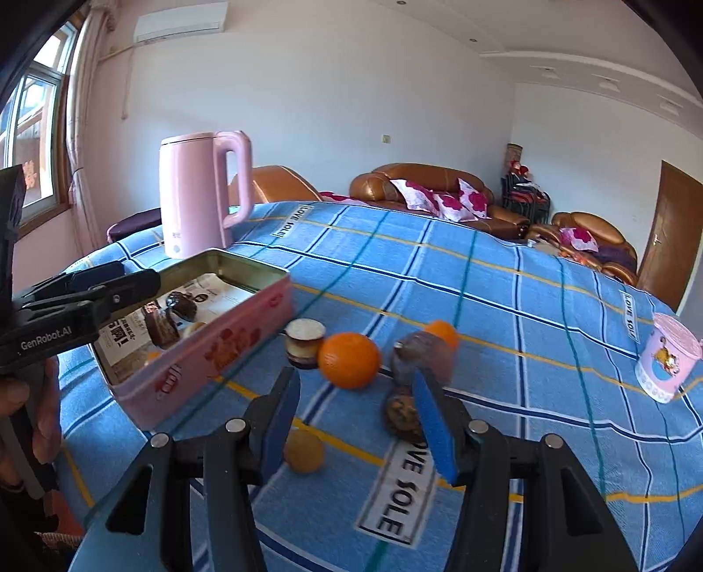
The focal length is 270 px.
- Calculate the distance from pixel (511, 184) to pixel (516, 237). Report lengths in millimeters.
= 1087
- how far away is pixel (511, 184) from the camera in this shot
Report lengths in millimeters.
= 3109
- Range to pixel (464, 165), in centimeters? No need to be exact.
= 305
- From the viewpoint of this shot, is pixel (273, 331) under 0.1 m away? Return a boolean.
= false
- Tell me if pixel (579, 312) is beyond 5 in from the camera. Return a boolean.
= true
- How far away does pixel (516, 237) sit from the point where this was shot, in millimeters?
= 2674
